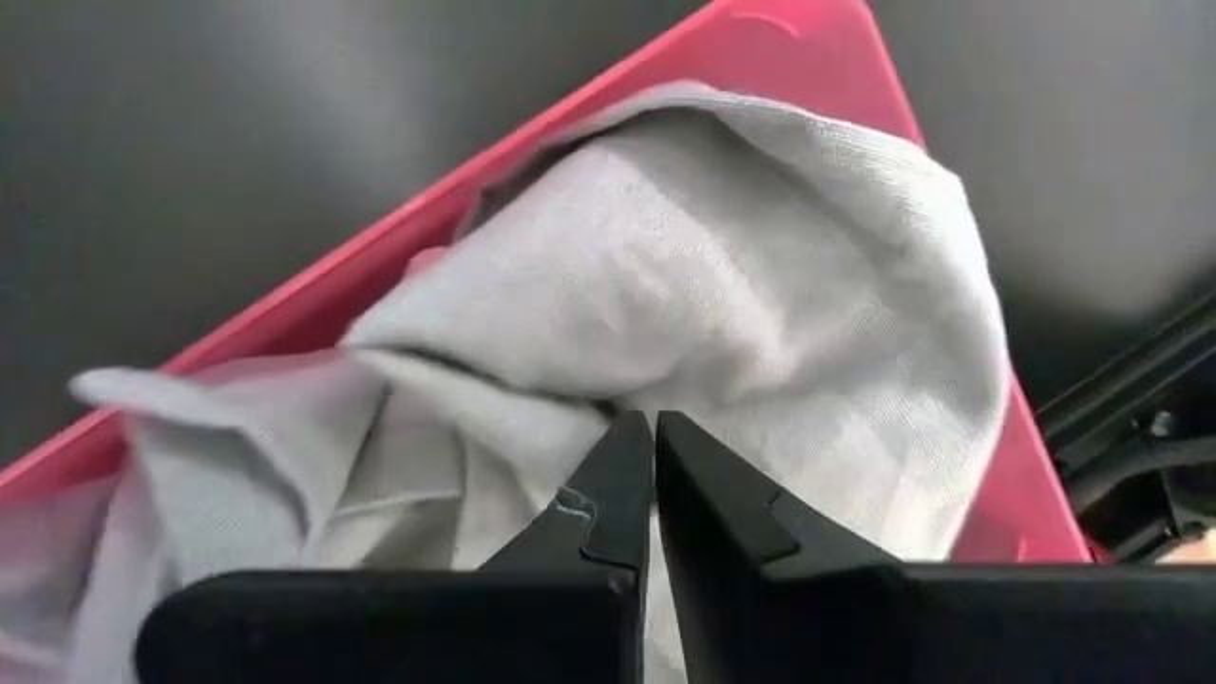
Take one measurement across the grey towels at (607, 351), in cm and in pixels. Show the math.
Physical size ≈ 15.6 cm
Edge pixels: (125, 425), (994, 293)
Apparent size = √((994 − 125)² + (425 − 293)²) = 879 px
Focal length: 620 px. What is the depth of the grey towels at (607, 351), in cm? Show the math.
Depth = focal length × physical size ÷ apparent size = 620 × 15.6 ÷ 879 = 11.0 cm
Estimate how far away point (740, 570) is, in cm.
6.5
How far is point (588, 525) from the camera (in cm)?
6.6
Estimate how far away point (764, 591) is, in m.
0.059
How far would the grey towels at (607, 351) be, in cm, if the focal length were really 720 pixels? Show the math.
Depth = focal length × physical size ÷ apparent size = 720 × 15.6 ÷ 879 = 12.8 cm
